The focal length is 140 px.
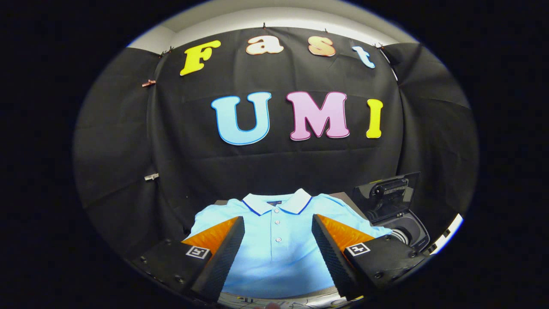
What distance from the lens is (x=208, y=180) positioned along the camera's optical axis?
2.567ft

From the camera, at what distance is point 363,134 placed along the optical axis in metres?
0.768

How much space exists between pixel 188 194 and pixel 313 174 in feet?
2.760

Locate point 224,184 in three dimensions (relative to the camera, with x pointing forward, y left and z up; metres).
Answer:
(0.801, 0.323, -0.170)

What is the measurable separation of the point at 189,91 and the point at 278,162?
723mm

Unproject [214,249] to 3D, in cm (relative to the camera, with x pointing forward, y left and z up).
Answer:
(7.2, 4.4, -7.2)

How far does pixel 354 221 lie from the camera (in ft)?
0.672

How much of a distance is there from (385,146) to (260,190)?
0.936 m

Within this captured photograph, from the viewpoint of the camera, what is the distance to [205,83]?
0.598 m

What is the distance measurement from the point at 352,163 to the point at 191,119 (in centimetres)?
102.1

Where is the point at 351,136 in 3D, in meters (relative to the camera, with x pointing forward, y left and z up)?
(0.768, -0.452, 0.169)

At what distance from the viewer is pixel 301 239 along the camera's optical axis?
0.643 ft

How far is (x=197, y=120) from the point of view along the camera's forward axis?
0.660m

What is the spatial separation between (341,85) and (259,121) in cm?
56.9

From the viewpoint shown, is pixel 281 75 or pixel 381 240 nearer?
pixel 381 240

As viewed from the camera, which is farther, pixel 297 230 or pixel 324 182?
pixel 324 182

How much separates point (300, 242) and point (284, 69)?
868 mm

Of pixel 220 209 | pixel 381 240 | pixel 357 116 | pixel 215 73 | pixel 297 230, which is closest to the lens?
pixel 381 240

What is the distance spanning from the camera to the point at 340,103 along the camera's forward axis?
0.712m

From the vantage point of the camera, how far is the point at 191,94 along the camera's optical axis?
1.980 feet

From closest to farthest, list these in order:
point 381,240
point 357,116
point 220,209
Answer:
point 381,240 < point 220,209 < point 357,116

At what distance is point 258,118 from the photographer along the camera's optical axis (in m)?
0.713

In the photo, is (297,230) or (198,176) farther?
(198,176)
